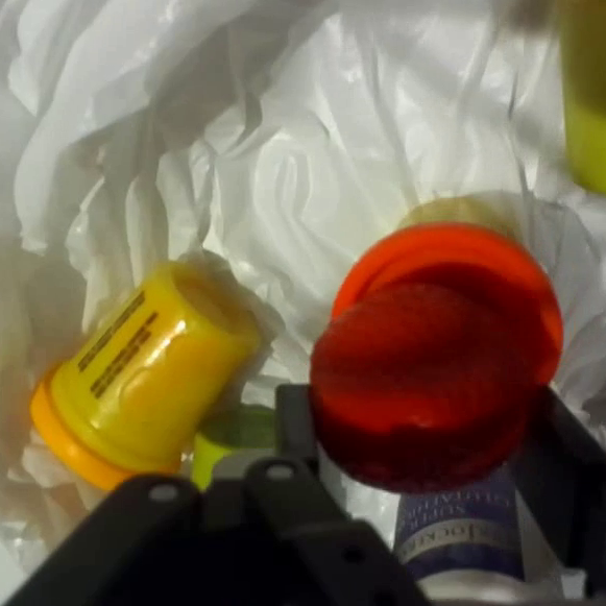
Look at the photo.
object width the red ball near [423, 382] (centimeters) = 4.3
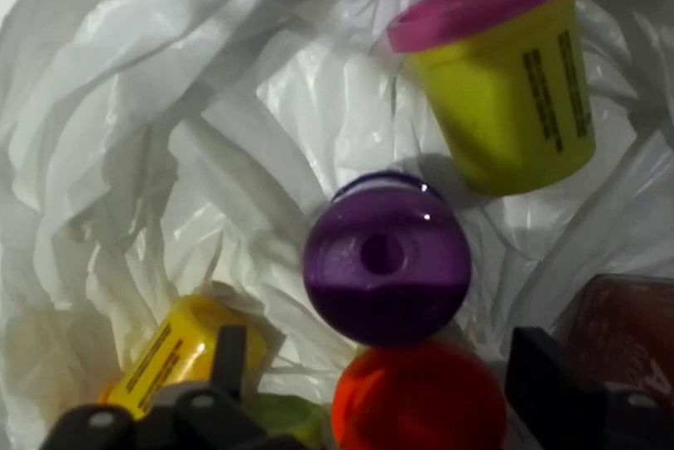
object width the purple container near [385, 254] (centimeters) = 4.5
